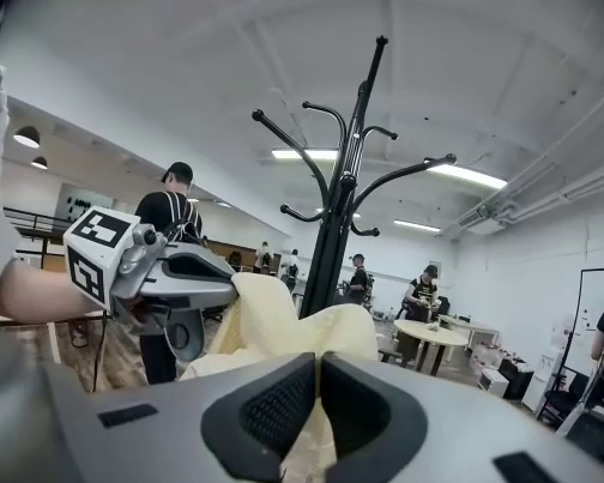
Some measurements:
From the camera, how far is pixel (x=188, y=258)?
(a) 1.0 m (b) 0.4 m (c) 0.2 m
c
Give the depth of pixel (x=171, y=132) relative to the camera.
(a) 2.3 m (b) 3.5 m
a
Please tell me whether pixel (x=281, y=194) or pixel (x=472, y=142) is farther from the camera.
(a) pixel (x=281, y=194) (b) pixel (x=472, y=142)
a
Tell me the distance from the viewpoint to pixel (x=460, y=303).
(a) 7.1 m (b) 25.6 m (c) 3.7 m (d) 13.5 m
c
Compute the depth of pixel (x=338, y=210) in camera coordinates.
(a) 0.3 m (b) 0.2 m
a
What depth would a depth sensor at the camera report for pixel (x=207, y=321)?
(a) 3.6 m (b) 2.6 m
b
